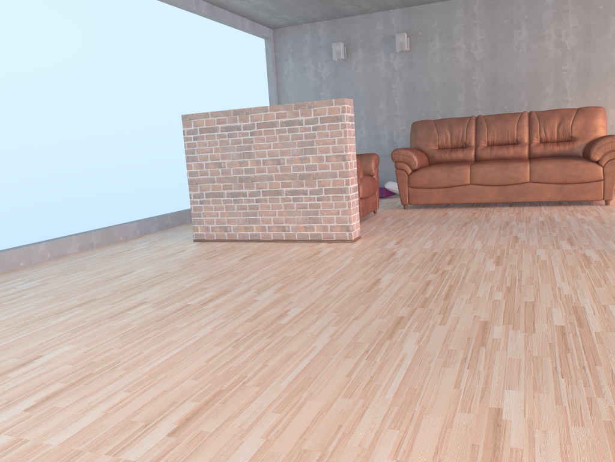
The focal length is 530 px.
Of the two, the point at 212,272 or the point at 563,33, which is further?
the point at 563,33

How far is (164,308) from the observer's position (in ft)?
8.42

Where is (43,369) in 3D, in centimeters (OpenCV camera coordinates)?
(-94, 49, 190)

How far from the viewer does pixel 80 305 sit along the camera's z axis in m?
2.73

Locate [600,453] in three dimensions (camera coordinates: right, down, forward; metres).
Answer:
(0.65, 0.50, 1.19)

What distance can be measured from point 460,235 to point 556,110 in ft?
8.99

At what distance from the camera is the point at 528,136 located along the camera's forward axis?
19.1 feet

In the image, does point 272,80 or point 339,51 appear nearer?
point 339,51

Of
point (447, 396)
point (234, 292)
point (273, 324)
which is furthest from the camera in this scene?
point (234, 292)

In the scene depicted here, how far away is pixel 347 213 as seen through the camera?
3.97 metres

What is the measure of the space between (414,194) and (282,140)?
6.90 feet

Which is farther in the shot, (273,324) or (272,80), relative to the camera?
(272,80)

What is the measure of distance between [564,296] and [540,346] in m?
0.64

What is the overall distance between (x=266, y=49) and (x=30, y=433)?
280 inches

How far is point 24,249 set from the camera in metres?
3.93

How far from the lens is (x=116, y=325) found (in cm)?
236

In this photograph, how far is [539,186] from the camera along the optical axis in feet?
17.1

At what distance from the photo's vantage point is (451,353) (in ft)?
5.90

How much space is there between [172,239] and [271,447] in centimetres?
366

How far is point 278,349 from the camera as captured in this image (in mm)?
1938

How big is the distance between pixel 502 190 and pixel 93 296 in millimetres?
4034

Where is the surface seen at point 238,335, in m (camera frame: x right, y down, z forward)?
(-0.27, 0.42, 2.11)

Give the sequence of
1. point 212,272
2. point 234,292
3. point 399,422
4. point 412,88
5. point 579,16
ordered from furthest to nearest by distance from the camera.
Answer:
point 412,88, point 579,16, point 212,272, point 234,292, point 399,422
